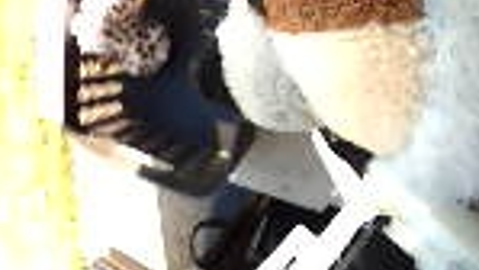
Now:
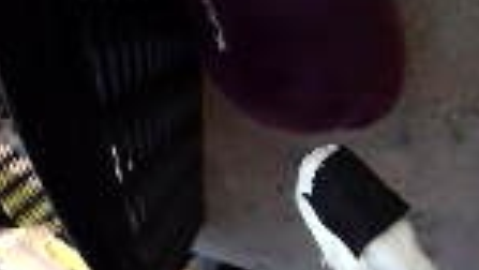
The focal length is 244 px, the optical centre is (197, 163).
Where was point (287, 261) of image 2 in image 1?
[306, 180]
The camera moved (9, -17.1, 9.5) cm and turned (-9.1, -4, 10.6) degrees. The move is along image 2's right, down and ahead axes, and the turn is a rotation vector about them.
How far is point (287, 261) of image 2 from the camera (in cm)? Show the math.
Match in image 1: (306, 180)
Lens distortion: too large to triangulate
Depth by eye ≈ 24.6 cm
